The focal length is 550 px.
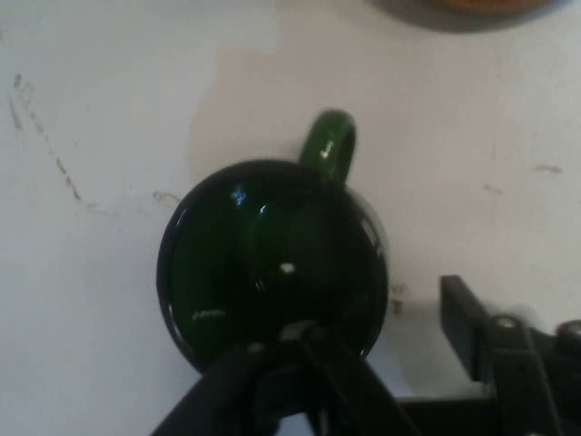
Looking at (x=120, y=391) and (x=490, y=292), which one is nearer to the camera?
(x=490, y=292)

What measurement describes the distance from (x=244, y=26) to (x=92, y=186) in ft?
0.372

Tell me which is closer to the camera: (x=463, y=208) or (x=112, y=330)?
(x=463, y=208)

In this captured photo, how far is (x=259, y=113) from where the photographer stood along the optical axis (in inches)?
10.43

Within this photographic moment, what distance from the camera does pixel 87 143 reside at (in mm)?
287

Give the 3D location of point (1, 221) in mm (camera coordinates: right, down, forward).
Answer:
(-158, 2, 302)

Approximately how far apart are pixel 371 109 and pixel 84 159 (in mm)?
150

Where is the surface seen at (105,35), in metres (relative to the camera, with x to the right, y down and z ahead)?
(-0.094, -0.092, 0.281)

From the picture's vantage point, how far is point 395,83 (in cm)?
24.9

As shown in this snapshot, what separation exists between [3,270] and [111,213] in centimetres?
7.3

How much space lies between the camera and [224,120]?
26.9 centimetres

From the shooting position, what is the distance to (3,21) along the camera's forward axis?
0.294 meters

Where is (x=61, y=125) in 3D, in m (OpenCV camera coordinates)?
(-0.121, -0.048, 0.290)

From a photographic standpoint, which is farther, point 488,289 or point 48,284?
point 48,284

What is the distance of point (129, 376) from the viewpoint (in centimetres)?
29.0

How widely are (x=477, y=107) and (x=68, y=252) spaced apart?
216mm

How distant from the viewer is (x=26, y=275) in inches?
11.83

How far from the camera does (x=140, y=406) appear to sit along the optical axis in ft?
0.949

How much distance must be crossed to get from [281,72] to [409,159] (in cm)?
7.3

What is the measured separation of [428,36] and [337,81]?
1.74 inches

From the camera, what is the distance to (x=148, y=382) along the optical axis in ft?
0.942
